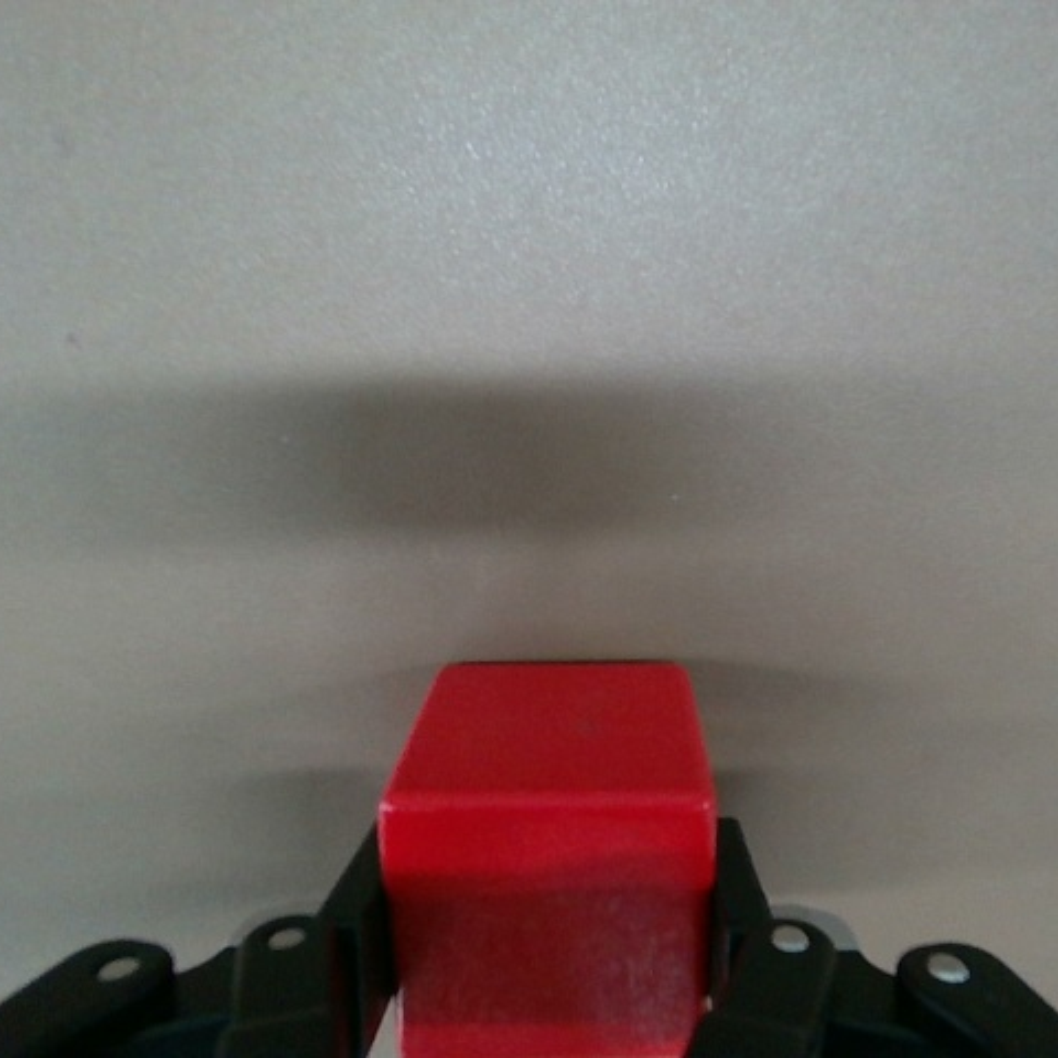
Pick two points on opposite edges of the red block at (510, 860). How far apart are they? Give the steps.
Physical size ≈ 4.9 cm
Endpoints: (382, 860), (713, 860)
Size in pixels = 713 - 382 = 331 px
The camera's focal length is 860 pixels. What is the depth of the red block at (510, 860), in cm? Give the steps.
Distance = focal length × physical size / size in pixels = 860 × 4.9 / 331 = 12.7 cm
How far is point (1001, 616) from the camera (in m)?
0.17
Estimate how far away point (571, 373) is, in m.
0.15
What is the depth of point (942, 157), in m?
0.15
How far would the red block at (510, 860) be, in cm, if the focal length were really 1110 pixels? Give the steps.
Distance = focal length × physical size / size in pixels = 1110 × 4.9 / 331 = 16.4 cm
